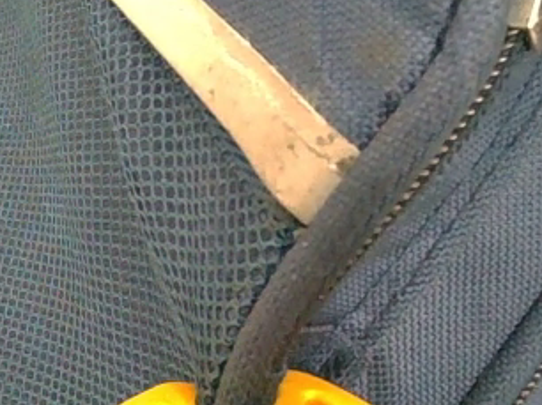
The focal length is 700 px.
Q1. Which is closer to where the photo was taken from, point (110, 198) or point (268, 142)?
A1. Point (268, 142)

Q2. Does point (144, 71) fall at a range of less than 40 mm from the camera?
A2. No

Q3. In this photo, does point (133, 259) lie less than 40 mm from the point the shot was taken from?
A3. No

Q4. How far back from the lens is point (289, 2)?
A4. About 86 mm

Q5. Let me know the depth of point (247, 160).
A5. About 85 mm

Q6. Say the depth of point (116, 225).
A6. About 113 mm

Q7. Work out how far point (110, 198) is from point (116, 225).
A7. About 4 mm

